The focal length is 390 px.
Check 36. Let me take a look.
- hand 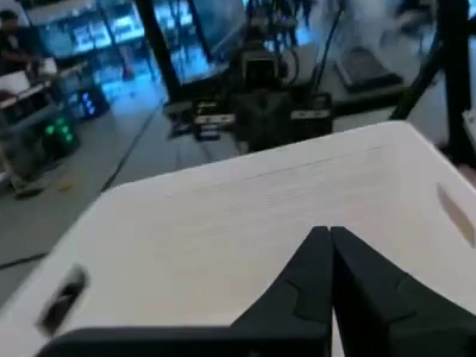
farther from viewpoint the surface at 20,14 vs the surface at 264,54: the surface at 20,14
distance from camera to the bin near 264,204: 0.5 m
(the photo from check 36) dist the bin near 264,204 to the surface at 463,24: 0.4 m
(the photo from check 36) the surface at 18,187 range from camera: 4.0 m
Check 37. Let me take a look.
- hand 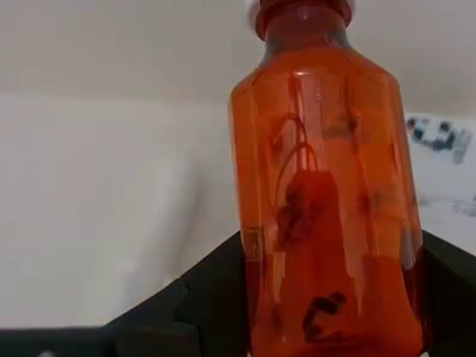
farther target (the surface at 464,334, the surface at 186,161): the surface at 186,161
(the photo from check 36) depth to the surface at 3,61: 4.6 m
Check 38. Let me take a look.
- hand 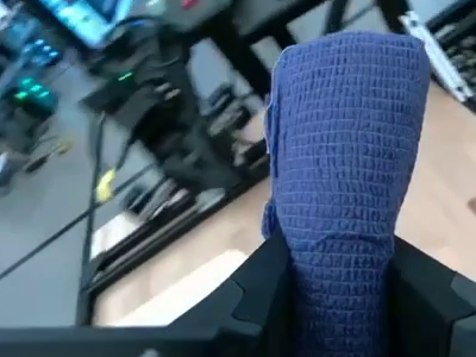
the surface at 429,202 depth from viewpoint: 0.4 m
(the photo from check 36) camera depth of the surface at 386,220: 0.4 m
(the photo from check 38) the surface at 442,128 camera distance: 0.5 m
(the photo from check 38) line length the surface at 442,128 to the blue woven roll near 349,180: 0.5 m
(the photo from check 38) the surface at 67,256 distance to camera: 2.6 m
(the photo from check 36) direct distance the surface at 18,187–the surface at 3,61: 1.6 m
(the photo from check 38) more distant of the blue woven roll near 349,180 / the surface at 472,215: the surface at 472,215
